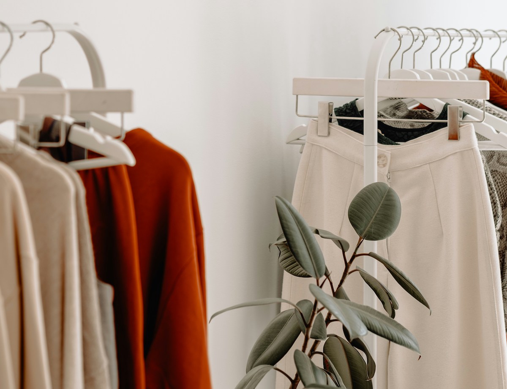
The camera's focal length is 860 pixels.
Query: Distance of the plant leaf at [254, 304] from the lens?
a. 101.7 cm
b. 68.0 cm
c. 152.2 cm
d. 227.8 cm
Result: c
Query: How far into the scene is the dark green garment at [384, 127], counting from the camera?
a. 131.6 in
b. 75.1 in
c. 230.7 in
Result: b
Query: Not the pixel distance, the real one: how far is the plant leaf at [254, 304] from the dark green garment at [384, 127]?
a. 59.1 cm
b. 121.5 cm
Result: a
